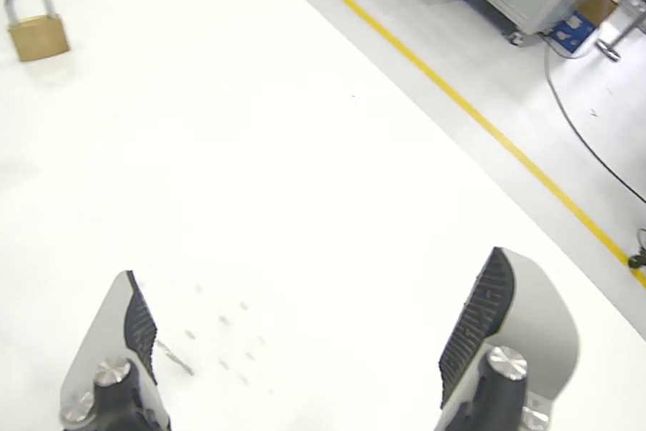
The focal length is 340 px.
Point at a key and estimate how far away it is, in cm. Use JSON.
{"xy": [176, 360], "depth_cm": 22.5}
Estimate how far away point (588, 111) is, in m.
2.26
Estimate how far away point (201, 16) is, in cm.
38.2
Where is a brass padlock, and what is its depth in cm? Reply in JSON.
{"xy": [32, 34], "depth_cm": 27.7}
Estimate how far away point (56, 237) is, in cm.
23.9
